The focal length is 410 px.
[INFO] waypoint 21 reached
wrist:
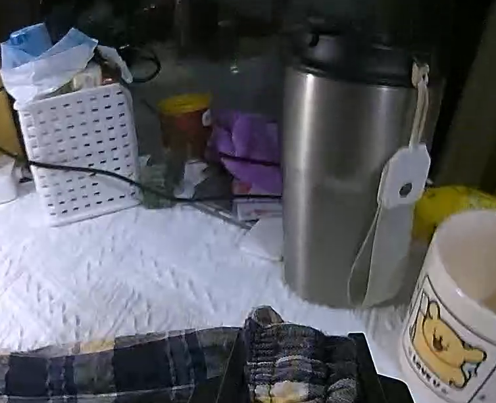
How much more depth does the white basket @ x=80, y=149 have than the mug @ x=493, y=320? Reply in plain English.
Depth-wise, the white basket @ x=80, y=149 exceeds the mug @ x=493, y=320 by 158 mm.

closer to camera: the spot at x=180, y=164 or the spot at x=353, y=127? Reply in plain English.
The nearer to the camera, of the spot at x=180, y=164 and the spot at x=353, y=127, is the spot at x=353, y=127.

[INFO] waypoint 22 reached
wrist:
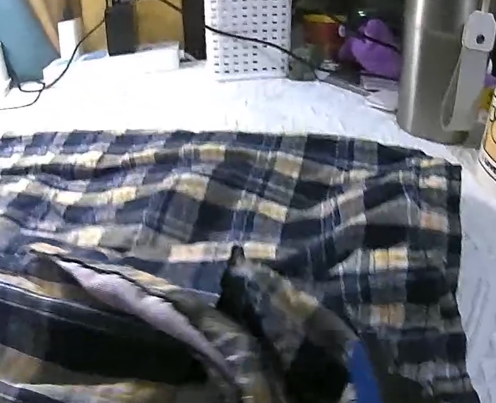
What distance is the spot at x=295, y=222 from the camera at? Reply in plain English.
Along the camera's viewing axis, the spot at x=295, y=222 is 219 mm out.

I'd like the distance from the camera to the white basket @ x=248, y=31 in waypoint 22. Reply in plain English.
The white basket @ x=248, y=31 in waypoint 22 lies at roughly 415 mm from the camera.

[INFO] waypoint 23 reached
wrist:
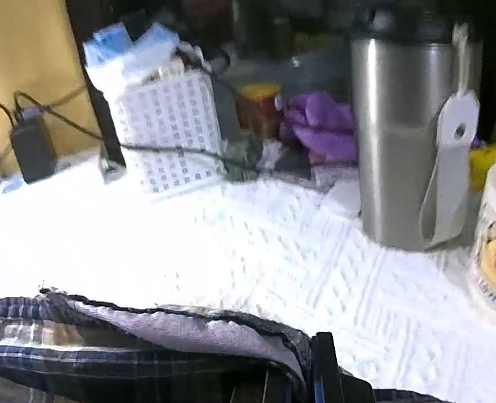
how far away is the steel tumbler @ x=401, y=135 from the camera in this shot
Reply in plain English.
Measured from the camera, the steel tumbler @ x=401, y=135 is 229 mm away.

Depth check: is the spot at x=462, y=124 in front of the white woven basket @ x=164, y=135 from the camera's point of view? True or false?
true

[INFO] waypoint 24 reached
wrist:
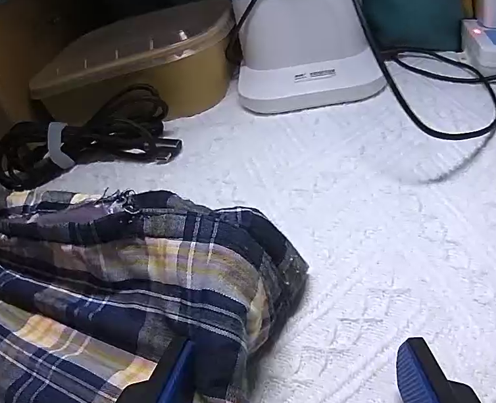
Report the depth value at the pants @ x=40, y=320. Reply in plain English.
The pants @ x=40, y=320 appear at a camera distance of 133 mm.

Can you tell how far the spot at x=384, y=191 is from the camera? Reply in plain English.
Relative to the camera, the spot at x=384, y=191 sits at a depth of 172 mm.

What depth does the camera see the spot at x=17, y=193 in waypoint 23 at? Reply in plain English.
The scene depth at the spot at x=17, y=193 in waypoint 23 is 411 mm.

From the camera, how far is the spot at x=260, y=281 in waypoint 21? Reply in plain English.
The spot at x=260, y=281 in waypoint 21 lies at roughly 273 mm from the camera.

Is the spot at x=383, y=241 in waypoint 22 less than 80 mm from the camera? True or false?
false

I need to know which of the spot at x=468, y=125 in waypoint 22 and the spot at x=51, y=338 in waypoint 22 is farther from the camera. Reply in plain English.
When the spot at x=468, y=125 in waypoint 22 and the spot at x=51, y=338 in waypoint 22 are compared by camera distance, the farther is the spot at x=468, y=125 in waypoint 22.

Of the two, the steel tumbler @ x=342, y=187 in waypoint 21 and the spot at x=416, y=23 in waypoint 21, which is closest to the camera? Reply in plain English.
Of the two, the steel tumbler @ x=342, y=187 in waypoint 21 and the spot at x=416, y=23 in waypoint 21, the one nearest the camera is the steel tumbler @ x=342, y=187 in waypoint 21.

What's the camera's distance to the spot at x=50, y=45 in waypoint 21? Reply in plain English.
Measured from the camera, the spot at x=50, y=45 in waypoint 21 is 281 mm away.

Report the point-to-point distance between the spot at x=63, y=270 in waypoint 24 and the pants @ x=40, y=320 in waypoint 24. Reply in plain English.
distance from the spot at x=63, y=270 in waypoint 24 to the pants @ x=40, y=320 in waypoint 24 is roughly 21 mm

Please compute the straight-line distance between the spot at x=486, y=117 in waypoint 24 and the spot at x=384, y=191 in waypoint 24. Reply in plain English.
distance from the spot at x=486, y=117 in waypoint 24 to the spot at x=384, y=191 in waypoint 24 is roughly 88 mm

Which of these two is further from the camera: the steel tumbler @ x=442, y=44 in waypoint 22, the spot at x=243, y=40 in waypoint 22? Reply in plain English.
For the steel tumbler @ x=442, y=44 in waypoint 22 versus the spot at x=243, y=40 in waypoint 22, the deeper object is the spot at x=243, y=40 in waypoint 22.

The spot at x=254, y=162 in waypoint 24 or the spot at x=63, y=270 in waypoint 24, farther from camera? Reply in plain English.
Of the two, the spot at x=254, y=162 in waypoint 24 and the spot at x=63, y=270 in waypoint 24, the farther is the spot at x=254, y=162 in waypoint 24.

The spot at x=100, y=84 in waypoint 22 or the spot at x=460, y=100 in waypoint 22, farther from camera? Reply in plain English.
Of the two, the spot at x=100, y=84 in waypoint 22 and the spot at x=460, y=100 in waypoint 22, the farther is the spot at x=100, y=84 in waypoint 22.

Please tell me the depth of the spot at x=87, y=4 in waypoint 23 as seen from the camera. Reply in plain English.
The camera is separated from the spot at x=87, y=4 in waypoint 23 by 368 mm.

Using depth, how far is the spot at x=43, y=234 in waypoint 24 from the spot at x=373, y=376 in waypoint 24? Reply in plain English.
The straight-line distance between the spot at x=43, y=234 in waypoint 24 and the spot at x=373, y=376 in waypoint 24 is 127 mm.

